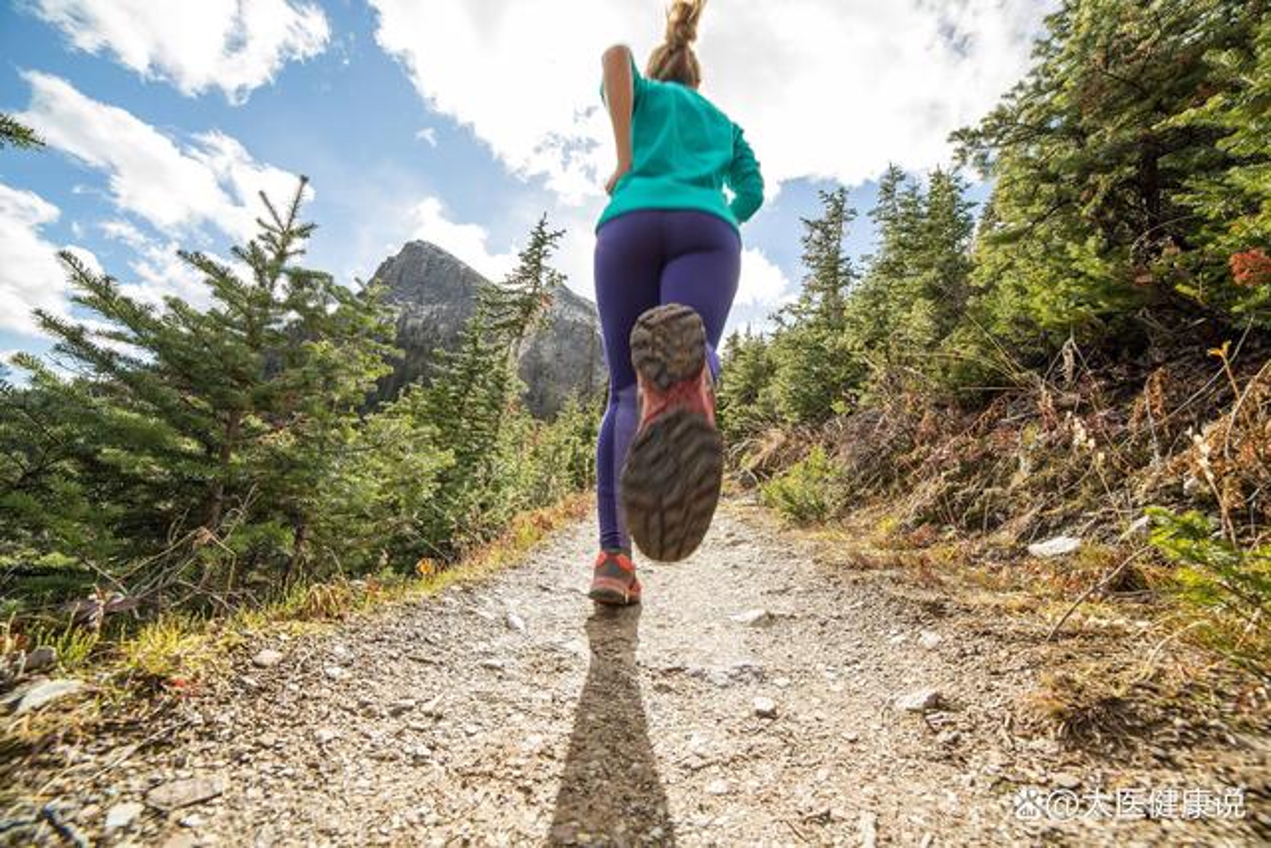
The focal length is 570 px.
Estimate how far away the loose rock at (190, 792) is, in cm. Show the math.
Edges: (145, 800), (226, 784)
Physical size ~ 14.6 cm
Size in the image = sqrt((226 - 145)**2 + (800 - 784)**2) = 83 px
Distance from the camera = focal length * physical size / size in the image = 570 * 14.6 / 83 = 100.3 cm
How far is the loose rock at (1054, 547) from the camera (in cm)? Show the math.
Edges: (1029, 554), (1081, 540)
Physical size ~ 27.0 cm
Size in the image = sqrt((1081 - 1029)**2 + (554 - 540)**2) = 54 px
Distance from the camera = focal length * physical size / size in the image = 570 * 27.0 / 54 = 285.0 cm
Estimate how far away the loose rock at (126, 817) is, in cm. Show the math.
Edges: (105, 818), (143, 810)
Physical size ~ 6.4 cm
Size in the image = sqrt((143 - 105)**2 + (818 - 810)**2) = 39 px
Distance from the camera = focal length * physical size / size in the image = 570 * 6.4 / 39 = 93.5 cm
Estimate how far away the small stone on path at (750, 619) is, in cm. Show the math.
Edges: (731, 618), (774, 618)
Physical size ~ 18.7 cm
Size in the image = 774 - 731 = 43 px
Distance from the camera = focal length * physical size / size in the image = 570 * 18.7 / 43 = 247.9 cm
